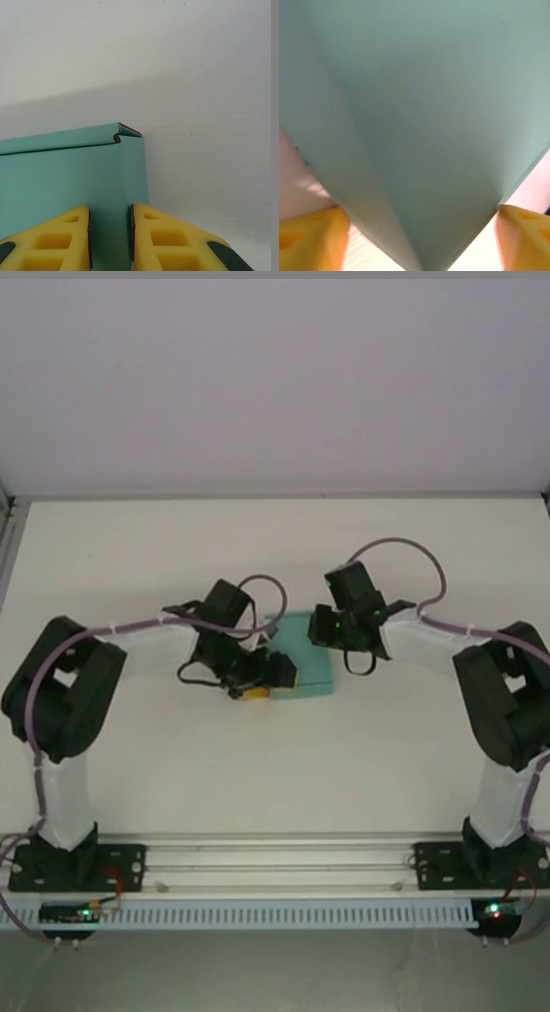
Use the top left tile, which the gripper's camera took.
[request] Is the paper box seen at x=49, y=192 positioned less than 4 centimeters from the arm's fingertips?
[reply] Yes
